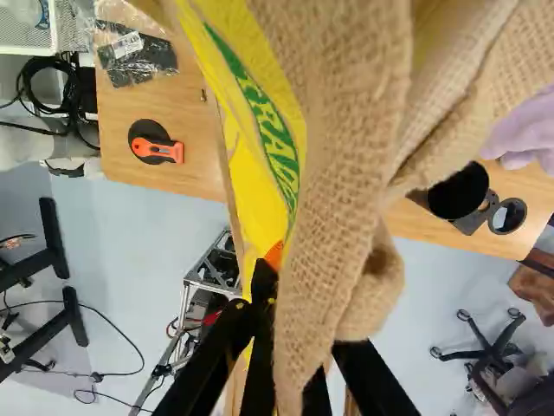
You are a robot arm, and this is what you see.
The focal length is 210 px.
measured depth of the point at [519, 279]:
1248 mm
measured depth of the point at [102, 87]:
399 mm
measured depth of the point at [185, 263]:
1346 mm
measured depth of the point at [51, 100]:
621 mm
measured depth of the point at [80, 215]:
1263 mm
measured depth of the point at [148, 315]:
1508 mm
